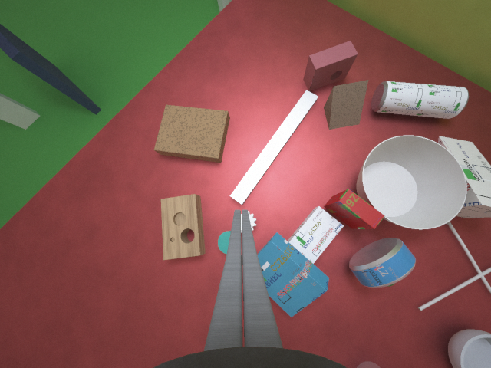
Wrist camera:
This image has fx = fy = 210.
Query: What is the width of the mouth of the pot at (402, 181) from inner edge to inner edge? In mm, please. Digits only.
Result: 140
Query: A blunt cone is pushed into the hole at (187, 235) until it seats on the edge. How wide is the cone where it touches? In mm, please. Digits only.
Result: 25
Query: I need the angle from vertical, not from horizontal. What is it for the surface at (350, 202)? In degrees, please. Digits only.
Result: 90
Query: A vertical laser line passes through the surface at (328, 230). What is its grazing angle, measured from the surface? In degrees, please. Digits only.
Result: 90
